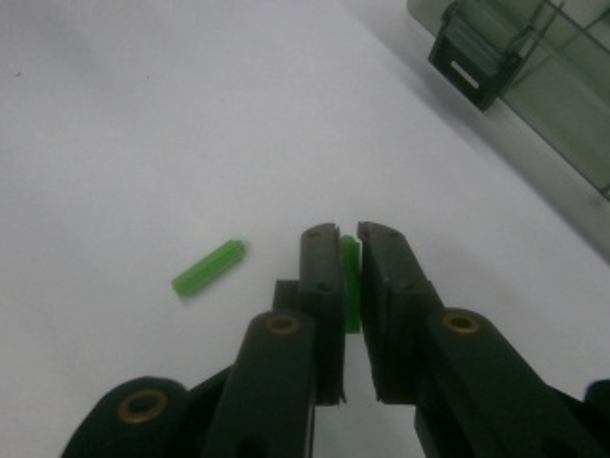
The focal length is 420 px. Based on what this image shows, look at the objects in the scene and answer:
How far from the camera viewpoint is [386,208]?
0.137 m

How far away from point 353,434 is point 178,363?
58 millimetres

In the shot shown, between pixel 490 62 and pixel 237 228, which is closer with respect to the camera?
pixel 490 62

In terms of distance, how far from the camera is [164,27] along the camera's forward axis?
0.530ft

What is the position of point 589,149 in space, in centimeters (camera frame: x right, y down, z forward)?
(8.5, -2.4, 12.2)

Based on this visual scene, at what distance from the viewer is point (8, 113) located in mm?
156

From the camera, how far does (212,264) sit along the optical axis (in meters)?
0.132

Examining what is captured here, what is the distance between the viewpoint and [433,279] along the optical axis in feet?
0.426

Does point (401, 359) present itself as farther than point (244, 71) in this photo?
No

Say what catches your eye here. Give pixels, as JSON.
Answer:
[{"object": "green peg", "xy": [347, 277]}]

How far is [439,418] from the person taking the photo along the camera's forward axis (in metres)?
0.064

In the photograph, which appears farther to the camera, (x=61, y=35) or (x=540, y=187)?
(x=61, y=35)

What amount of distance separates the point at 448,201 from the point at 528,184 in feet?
0.089

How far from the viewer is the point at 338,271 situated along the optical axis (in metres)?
0.080

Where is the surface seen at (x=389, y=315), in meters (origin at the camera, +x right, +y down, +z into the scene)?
(0.015, 0.016, 0.074)

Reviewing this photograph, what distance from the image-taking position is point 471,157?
0.455ft

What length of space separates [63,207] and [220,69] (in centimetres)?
7.5

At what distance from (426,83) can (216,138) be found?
0.254 feet
